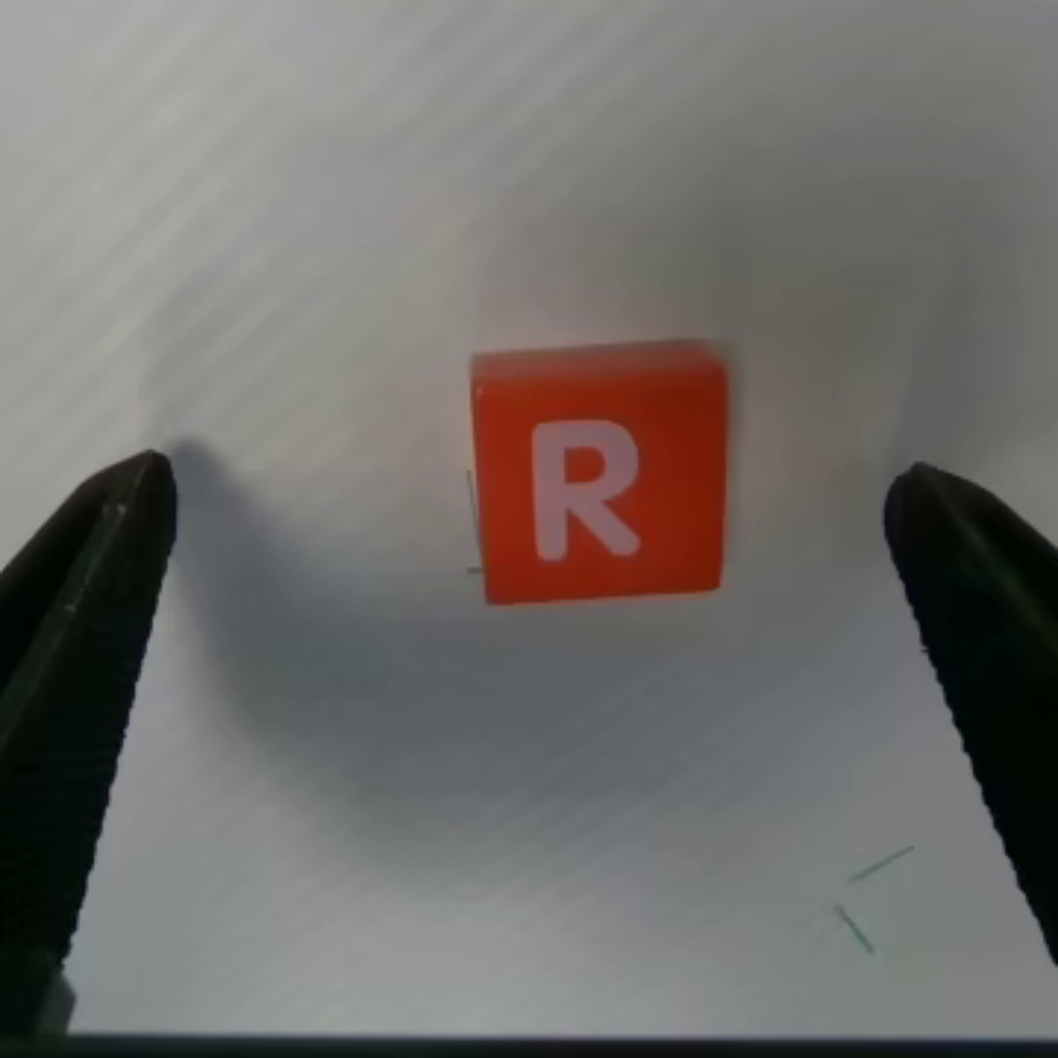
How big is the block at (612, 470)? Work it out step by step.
Real span ≈ 2.9 cm
Endpoints: (479, 479), (728, 463)
Apparent span = √((728 - 479)² + (479 - 463)²) = 250 px
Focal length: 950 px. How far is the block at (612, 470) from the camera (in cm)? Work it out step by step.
Distance from the camera = focal length · real span / apparent span = 950 · 2.9 / 250 = 11.0 cm
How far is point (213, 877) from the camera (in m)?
0.155
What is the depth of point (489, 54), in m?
0.110
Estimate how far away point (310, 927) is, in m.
0.158
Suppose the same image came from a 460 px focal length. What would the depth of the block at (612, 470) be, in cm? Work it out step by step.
Distance from the camera = focal length · real span / apparent span = 460 · 2.9 / 250 = 5.3 cm
